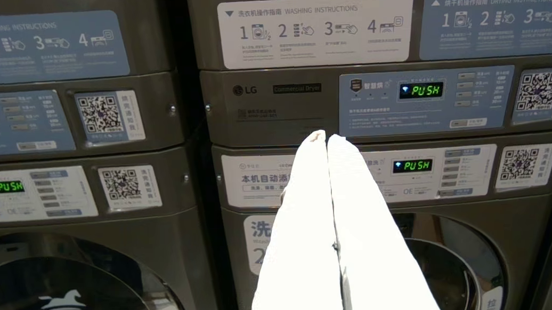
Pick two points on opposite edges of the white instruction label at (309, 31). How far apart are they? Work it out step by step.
Real span ~ 28.3 cm
Endpoints: (221, 36), (410, 27)
Span in the image = sqrt((410 - 221)**2 + (36 - 27)**2) = 189 px
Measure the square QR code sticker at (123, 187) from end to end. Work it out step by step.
Real span ~ 9.6 cm
Endpoints: (104, 190), (157, 184)
Span in the image = sqrt((157 - 104)**2 + (190 - 184)**2) = 53 px
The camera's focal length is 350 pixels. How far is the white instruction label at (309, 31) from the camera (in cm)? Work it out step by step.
Depth = focal length * real span / span in the image = 350 * 28.3 / 189 = 52.4 cm
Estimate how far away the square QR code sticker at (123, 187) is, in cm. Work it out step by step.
Depth = focal length * real span / span in the image = 350 * 9.6 / 53 = 63.4 cm
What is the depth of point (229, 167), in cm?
62.7
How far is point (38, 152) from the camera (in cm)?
59.1
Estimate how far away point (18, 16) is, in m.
0.503
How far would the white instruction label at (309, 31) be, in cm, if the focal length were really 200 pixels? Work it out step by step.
Depth = focal length * real span / span in the image = 200 * 28.3 / 189 = 29.9 cm
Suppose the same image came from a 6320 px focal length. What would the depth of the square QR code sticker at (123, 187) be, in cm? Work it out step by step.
Depth = focal length * real span / span in the image = 6320 * 9.6 / 53 = 1144.8 cm
